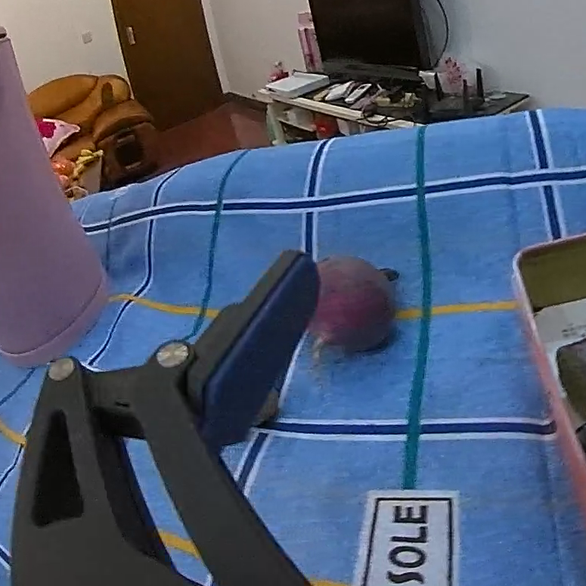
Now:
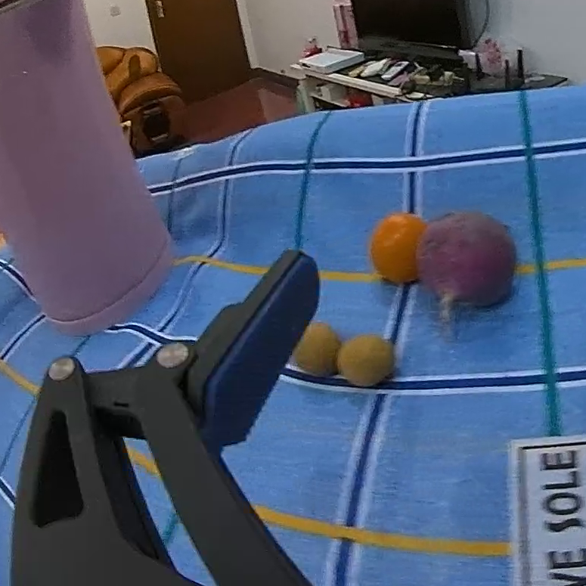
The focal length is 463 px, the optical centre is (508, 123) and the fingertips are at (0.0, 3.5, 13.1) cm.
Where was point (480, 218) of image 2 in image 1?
[354, 262]
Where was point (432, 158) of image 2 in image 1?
[328, 198]
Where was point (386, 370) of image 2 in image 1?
[270, 410]
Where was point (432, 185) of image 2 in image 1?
[327, 226]
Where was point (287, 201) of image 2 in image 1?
[202, 241]
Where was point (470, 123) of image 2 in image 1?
[368, 162]
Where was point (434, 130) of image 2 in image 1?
[333, 169]
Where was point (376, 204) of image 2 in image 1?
[277, 245]
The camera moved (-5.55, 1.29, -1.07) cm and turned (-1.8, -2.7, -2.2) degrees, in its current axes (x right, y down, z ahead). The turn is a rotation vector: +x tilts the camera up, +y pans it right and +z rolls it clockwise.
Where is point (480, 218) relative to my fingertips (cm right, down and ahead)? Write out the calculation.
Match in image 1: (354, 262)
Lens distortion: too large to triangulate
Depth by eye ~ 23.2 cm
Right of the camera = (x - centre x) * depth / focal length = (480 - 508) * 23.2 / 463 = -1.4 cm
Down from the camera = (y - centre y) * depth / focal length = (218 - 123) * 23.2 / 463 = 4.8 cm
From the fingertips = (right, down, depth) - fingertips = (-1.4, 4.8, 23.2) - (0.0, 3.5, 13.1) = (-1.4, 1.3, 10.1) cm
Between the fingers? no
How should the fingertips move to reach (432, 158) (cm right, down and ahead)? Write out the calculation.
Match in image 1: (328, 198)
Lens distortion: too large to triangulate
Depth by eye ~ 30.6 cm
Right of the camera = (x - centre x) * depth / focal length = (432 - 508) * 30.6 / 463 = -5.0 cm
Down from the camera = (y - centre y) * depth / focal length = (158 - 123) * 30.6 / 463 = 2.3 cm
From the fingertips = (right, down, depth) - fingertips = (-5.0, 2.3, 30.6) - (0.0, 3.5, 13.1) = (-5.0, -1.2, 17.5) cm
Between the fingers? no
